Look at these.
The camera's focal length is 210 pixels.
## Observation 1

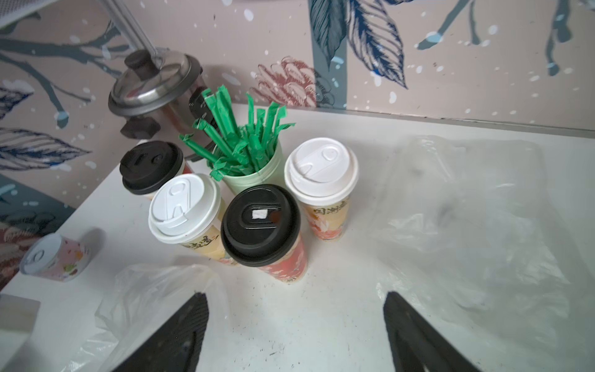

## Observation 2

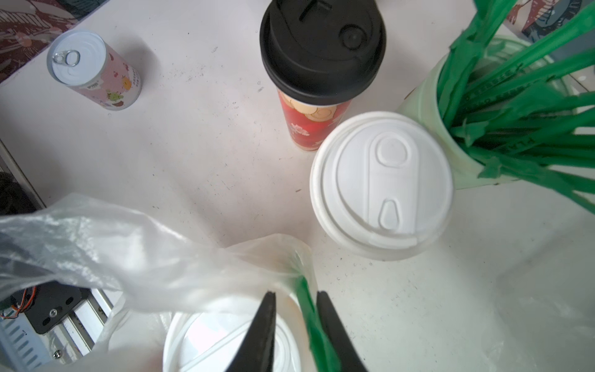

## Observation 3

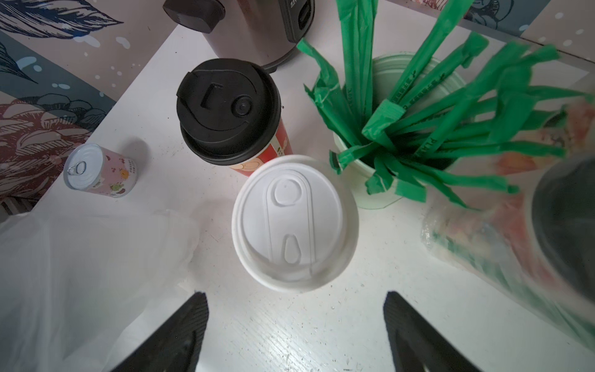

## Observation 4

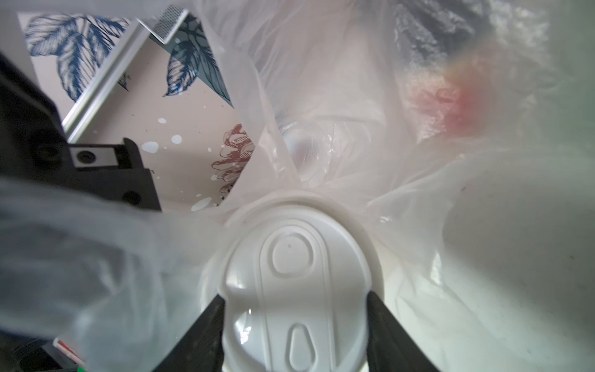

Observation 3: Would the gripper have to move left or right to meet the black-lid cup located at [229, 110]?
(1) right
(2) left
2
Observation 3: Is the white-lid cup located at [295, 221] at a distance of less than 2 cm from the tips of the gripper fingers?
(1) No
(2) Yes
1
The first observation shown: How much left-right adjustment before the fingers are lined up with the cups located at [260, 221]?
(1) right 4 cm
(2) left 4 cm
2
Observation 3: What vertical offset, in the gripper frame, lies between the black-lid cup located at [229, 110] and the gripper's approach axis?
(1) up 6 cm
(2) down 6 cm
1
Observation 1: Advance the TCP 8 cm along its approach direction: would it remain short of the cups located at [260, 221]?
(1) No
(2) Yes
2
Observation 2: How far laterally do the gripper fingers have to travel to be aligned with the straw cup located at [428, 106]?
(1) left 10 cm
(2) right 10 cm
2
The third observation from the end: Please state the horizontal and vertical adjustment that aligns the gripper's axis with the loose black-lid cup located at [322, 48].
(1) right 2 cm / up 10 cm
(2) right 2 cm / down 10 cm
1
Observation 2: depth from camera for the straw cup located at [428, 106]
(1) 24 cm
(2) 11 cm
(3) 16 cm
3
